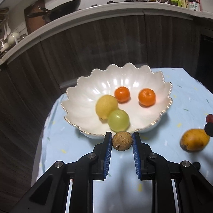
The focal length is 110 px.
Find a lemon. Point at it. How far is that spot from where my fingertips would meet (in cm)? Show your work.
Where the fingertips would meet: at (121, 135), depth: about 13.1 cm
Lemon: at (106, 106), depth: about 24.7 cm
Forward = object depth - fingertip depth = 24.7 - 13.1 = 11.6 cm
Right of the fingertips: about -3.4 cm
Down from the fingertips: about -3.6 cm
Distance = sqrt(forward^2 + right^2 + down^2) = sqrt(11.6^2 + (-3.4)^2 + (-3.6)^2) = 12.6 cm
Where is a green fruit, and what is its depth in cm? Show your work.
Position in the image: (118, 120)
Opposite edges: (109, 125), (128, 116)
Size in the image = sqrt((128 - 109)^2 + (125 - 116)^2) = 21 px
Real size: about 4.6 cm
Distance = focal length * real size / size in the image = 110 * 4.6 / 21 = 24.1 cm
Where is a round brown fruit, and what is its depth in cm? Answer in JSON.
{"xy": [122, 141], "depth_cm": 10.8}
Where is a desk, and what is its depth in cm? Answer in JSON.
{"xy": [186, 86], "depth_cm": 34.1}
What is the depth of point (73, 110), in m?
0.267
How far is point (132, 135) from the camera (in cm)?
11.3
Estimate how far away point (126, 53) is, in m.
0.575
